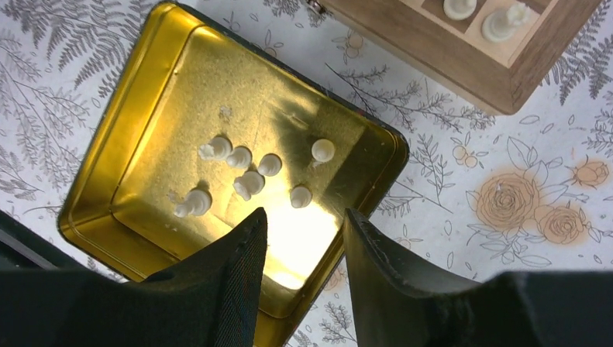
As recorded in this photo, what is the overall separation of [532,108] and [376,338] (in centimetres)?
21.5

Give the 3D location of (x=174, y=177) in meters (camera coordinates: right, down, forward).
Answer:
(-0.102, 0.003, 0.258)

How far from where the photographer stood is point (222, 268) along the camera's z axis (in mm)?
79

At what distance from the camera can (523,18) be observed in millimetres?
170

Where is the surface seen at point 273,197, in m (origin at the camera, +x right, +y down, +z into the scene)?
(-0.025, 0.018, 0.250)

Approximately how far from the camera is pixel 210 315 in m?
0.06

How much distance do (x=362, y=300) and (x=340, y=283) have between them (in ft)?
0.55

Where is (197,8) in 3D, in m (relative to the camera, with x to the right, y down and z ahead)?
(-0.079, -0.119, 0.241)

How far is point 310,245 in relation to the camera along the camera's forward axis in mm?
252

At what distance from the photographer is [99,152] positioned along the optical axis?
0.22 m

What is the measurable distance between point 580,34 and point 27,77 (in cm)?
40.2

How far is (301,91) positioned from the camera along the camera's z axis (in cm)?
23.6

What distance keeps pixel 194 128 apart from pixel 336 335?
0.20 meters

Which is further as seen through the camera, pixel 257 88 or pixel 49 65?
pixel 49 65

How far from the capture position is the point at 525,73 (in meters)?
0.20

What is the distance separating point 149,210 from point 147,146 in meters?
0.05

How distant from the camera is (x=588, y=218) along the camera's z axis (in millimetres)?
228

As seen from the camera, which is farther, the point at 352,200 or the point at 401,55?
the point at 352,200

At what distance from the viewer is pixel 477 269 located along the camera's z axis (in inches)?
9.56

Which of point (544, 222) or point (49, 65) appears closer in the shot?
point (544, 222)

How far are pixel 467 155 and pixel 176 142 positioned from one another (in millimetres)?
213
